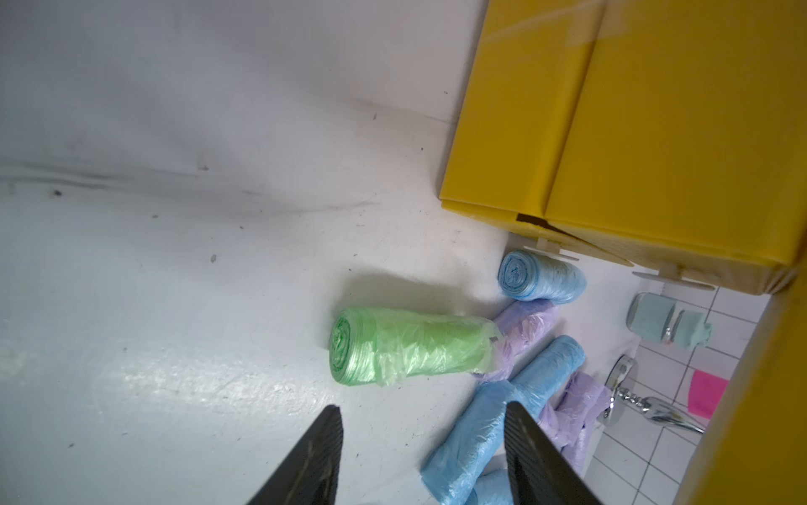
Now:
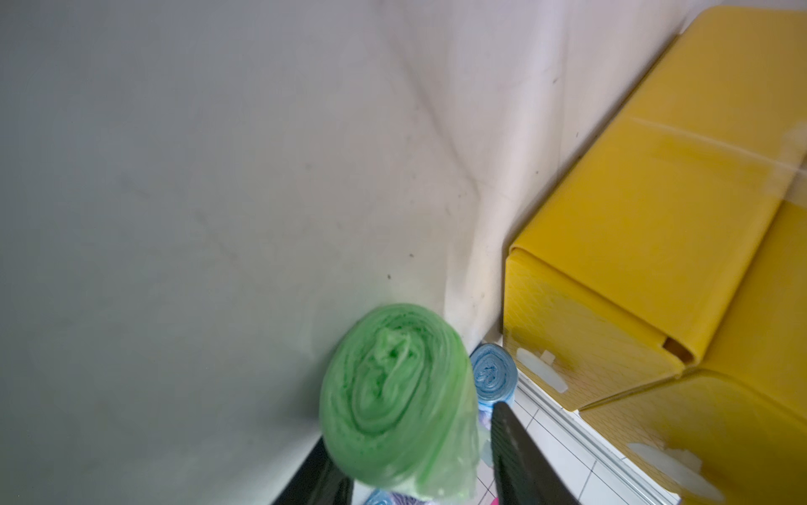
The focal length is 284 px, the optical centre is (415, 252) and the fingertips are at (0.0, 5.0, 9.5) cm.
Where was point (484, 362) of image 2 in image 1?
[509, 267]
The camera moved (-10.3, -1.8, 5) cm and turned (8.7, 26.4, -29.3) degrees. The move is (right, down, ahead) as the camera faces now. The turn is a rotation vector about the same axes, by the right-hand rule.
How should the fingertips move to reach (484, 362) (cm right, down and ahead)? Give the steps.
Same point in image 1: (509, 267)
Lens distortion: small
With the camera's turn undone = (509, 267) rotated by (-8.7, -26.4, 29.3) degrees = (350, 320)
Parallax in x = 350 - 484 = -134 px
Pixels from centre = 350 - 415 = -65 px
Depth = (focal length * move right - pixels from centre * move ahead) / parallax = (284 * (-10.3) - (-65) * 5) / (-134) = (-2925.2 - (-325)) / (-134) = -2600.2 / (-134) = 19.4 cm
Right of the camera: about 4.7 cm
Down from the camera: about 7.0 cm
Offset = (right, down, depth) - fingertips = (4.7, 7.0, 19.4) - (0.0, 5.0, 9.5) = (4.7, 2.0, 9.9) cm
Between the fingers? no
